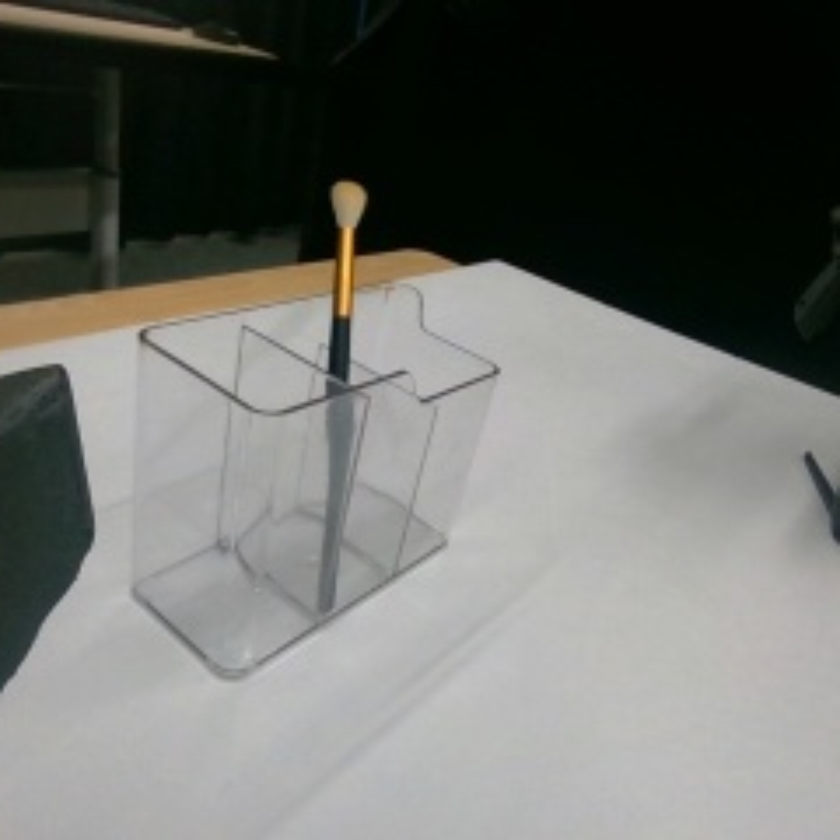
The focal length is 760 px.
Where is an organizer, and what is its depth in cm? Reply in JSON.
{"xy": [302, 467], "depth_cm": 22.3}
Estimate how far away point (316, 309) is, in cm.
29.4
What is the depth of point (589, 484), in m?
0.417
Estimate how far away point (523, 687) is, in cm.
27.3
